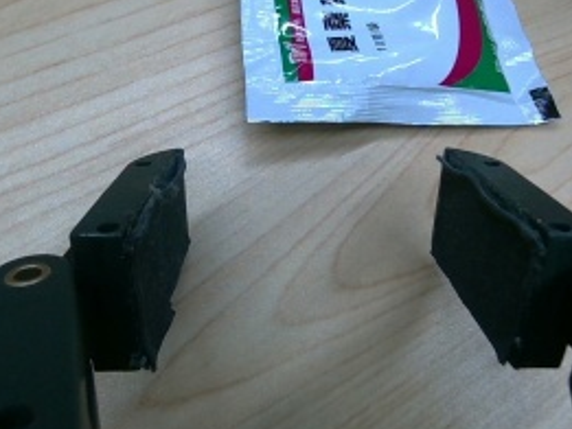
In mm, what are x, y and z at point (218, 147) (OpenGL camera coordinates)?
(-17, 17, -117)

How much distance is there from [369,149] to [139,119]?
58 mm

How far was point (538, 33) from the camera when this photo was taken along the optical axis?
140 mm

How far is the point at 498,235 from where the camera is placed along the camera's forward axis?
7.2cm

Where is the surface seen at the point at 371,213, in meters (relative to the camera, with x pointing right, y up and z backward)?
(0.020, 0.000, -0.114)

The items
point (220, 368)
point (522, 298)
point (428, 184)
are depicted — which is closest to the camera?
point (522, 298)

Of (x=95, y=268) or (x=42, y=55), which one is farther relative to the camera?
(x=42, y=55)

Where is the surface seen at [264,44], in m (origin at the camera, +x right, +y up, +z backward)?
(-0.006, 0.043, -0.118)

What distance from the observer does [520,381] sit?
10.2 cm

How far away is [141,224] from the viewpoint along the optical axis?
71 millimetres

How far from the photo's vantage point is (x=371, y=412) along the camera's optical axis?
0.320 ft

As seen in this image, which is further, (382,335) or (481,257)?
(382,335)

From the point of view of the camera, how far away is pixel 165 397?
0.312 feet

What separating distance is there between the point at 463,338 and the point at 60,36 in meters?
0.13

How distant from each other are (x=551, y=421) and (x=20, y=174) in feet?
0.42

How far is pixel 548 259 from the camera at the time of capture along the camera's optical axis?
0.06 meters

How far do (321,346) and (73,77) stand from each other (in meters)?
0.09

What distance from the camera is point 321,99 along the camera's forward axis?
0.11 metres

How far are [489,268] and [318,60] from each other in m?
0.07

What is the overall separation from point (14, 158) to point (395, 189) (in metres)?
0.09

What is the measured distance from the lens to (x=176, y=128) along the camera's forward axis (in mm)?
118

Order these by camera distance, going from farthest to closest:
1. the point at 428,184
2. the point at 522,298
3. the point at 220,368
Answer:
the point at 428,184 → the point at 220,368 → the point at 522,298

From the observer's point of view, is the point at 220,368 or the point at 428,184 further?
the point at 428,184
